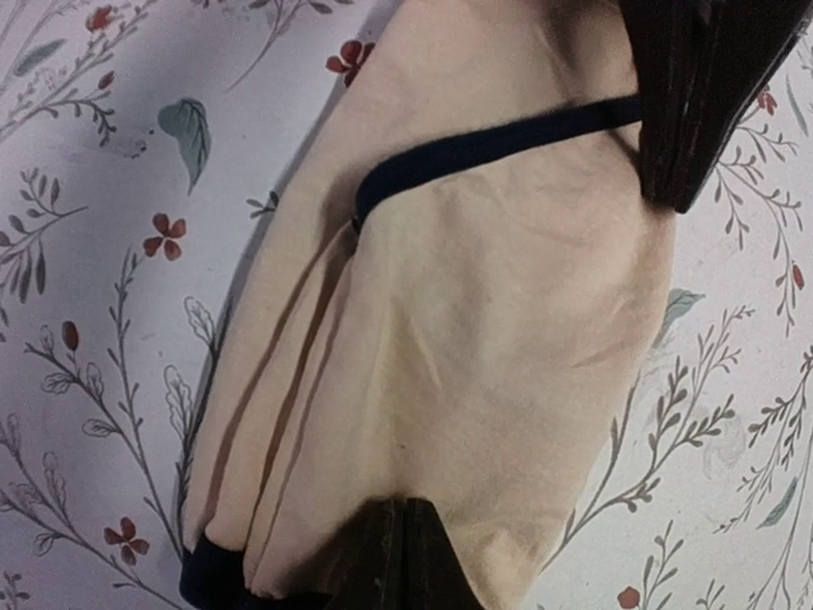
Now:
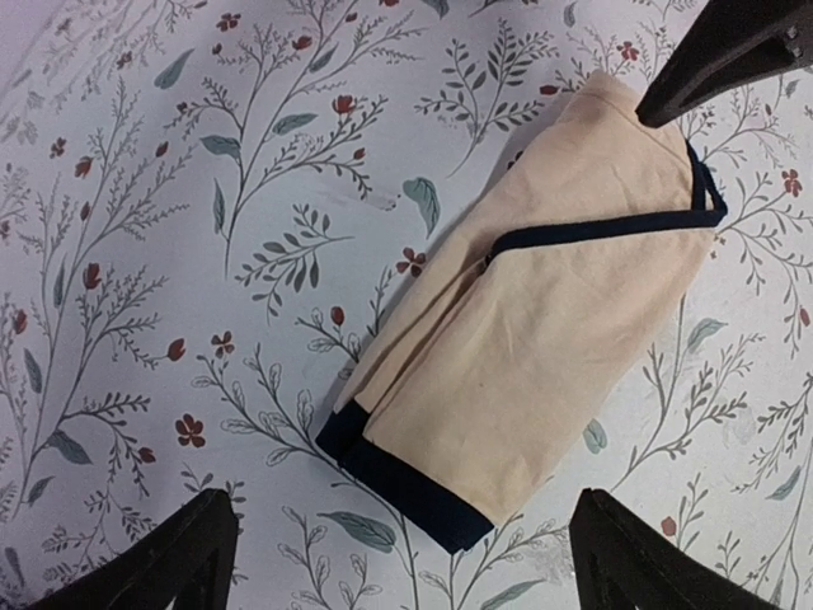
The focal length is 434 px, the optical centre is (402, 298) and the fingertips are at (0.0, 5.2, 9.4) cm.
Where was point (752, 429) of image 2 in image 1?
[741, 445]
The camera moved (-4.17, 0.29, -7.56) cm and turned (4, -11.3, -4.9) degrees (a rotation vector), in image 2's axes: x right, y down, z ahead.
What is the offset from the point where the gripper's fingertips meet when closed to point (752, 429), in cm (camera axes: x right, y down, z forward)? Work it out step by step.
In image 1: (741, 445)
Lens distortion: too large to triangulate
Depth: about 15.8 cm
Right of the camera: about 17.1 cm
Down from the camera: about 6.4 cm
From the fingertips = (right, down, depth) - fingertips = (17.1, 6.4, 15.8) - (0.0, 5.2, 9.4) = (17.1, 1.2, 6.4) cm
Between the fingers? no
